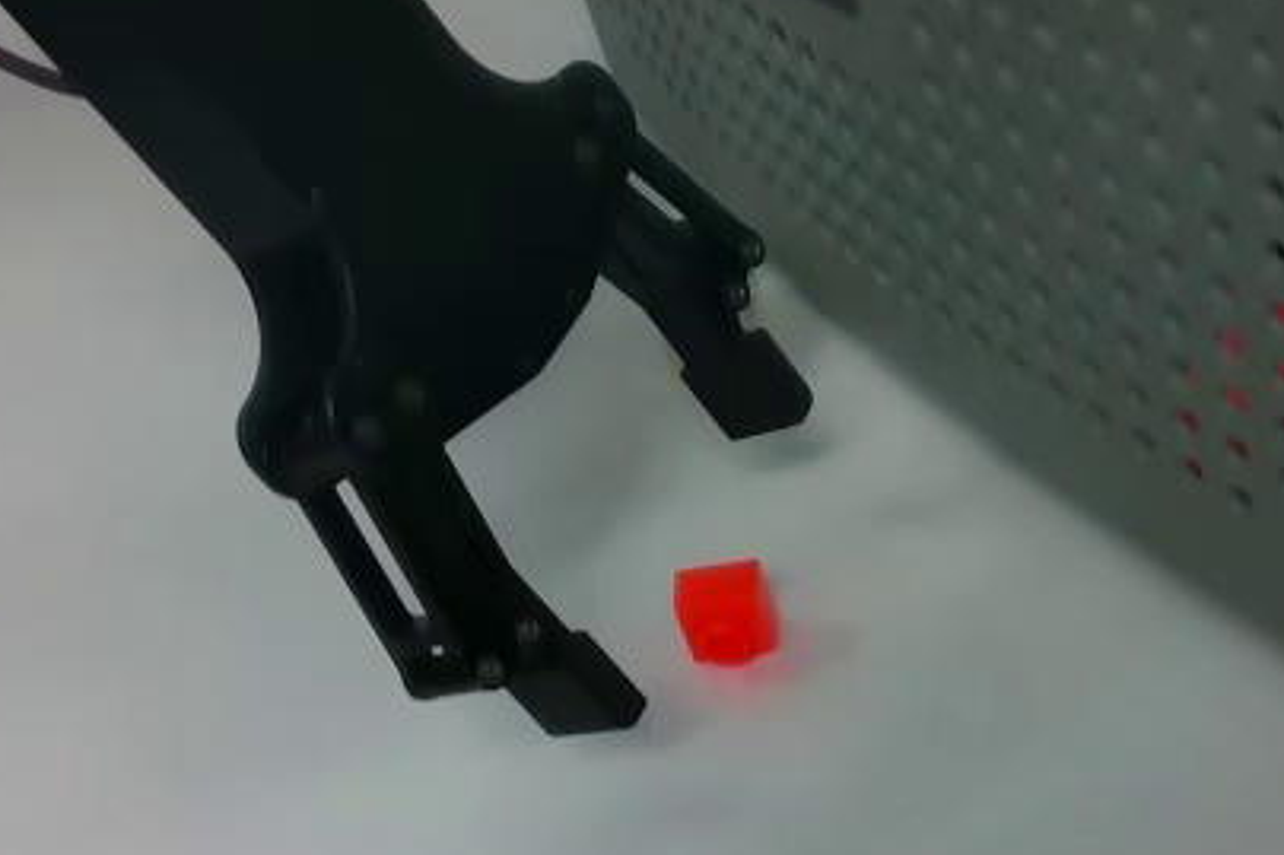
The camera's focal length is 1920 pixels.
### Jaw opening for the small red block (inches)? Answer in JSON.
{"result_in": 0.8}

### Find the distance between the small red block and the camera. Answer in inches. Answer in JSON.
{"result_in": 13.5}

